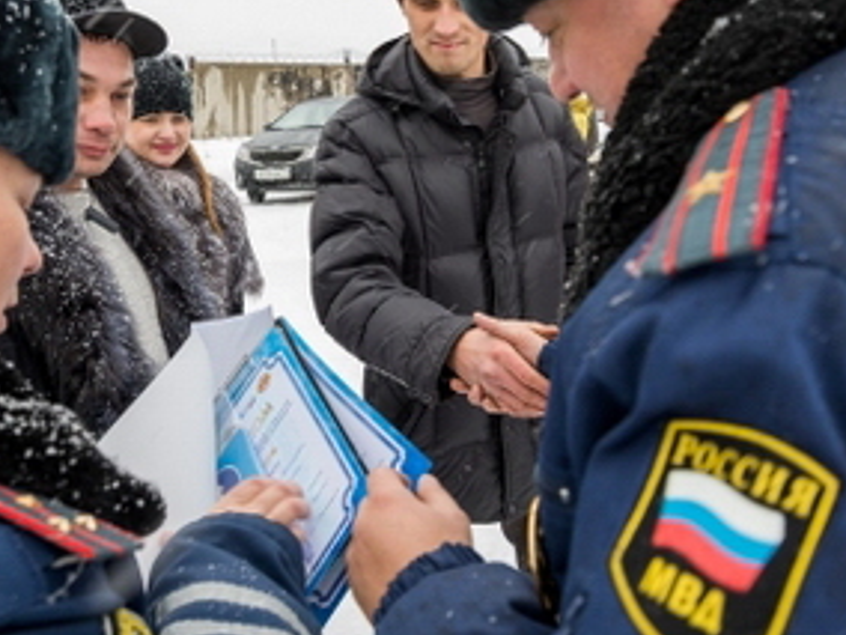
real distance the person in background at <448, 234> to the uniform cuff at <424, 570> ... 1.035 metres
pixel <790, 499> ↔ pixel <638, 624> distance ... 0.104 metres
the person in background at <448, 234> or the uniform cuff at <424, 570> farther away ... the person in background
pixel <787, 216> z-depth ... 0.582 metres
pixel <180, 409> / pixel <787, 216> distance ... 0.735 metres
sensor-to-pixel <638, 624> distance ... 0.587 metres
